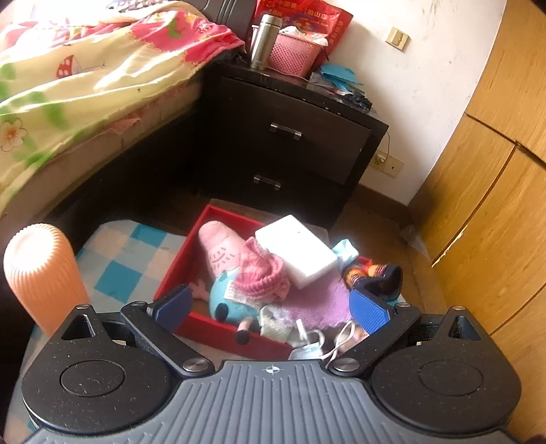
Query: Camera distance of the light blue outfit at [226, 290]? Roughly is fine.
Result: 272 millimeters
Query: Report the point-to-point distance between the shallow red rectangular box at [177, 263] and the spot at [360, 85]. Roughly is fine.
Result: 1006 millimeters
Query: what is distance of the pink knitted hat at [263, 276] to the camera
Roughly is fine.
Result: 252 millimeters
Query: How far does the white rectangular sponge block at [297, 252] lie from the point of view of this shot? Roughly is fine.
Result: 307 millimeters
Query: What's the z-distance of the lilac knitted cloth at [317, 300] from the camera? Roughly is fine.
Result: 289 millimeters
